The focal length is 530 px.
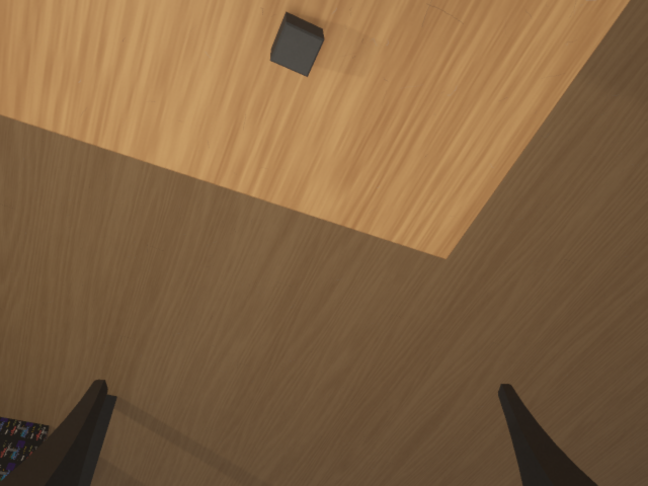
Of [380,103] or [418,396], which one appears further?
[418,396]

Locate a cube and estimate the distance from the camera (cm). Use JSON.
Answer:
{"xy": [297, 45], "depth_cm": 35.7}

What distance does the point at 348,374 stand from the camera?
5.797 feet

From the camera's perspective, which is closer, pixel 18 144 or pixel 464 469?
pixel 18 144

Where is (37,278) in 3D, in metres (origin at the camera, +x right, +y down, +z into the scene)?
(-0.779, 0.098, 1.454)

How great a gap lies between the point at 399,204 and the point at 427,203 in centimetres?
2.5

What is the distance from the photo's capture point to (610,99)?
1.23 meters

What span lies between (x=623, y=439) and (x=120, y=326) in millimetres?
1925

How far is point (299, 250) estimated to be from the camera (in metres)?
1.44

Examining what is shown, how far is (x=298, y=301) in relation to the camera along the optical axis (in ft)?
5.11

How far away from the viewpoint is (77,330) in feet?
5.18

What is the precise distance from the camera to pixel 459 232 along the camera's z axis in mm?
495

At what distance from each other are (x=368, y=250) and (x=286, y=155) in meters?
1.03

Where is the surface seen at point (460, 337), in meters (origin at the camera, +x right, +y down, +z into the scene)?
(0.431, 0.300, 1.689)

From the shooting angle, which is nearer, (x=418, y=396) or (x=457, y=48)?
(x=457, y=48)

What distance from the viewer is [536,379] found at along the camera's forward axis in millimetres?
1837

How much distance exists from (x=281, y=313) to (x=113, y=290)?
0.48 m

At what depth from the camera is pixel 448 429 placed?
6.535ft
